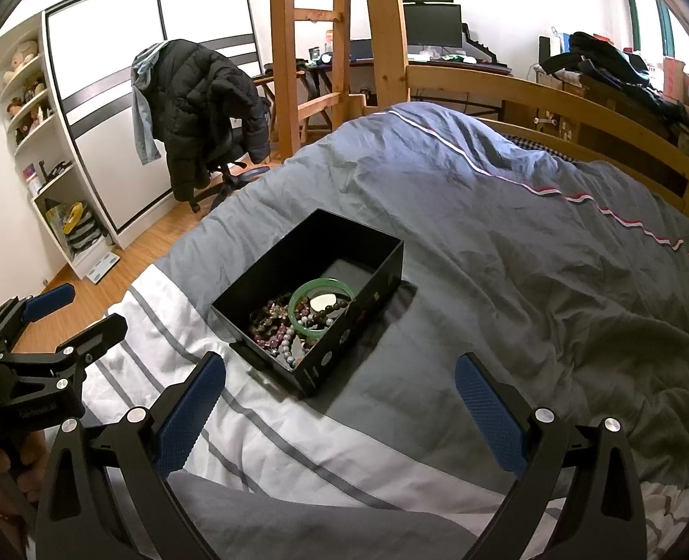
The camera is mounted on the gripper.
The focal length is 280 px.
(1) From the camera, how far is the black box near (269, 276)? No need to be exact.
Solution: 31 centimetres
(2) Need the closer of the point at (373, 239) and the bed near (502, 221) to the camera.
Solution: the point at (373, 239)
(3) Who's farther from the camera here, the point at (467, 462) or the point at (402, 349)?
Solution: the point at (402, 349)
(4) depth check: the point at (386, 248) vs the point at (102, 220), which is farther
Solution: the point at (102, 220)
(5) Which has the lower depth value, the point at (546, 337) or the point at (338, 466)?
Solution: the point at (338, 466)
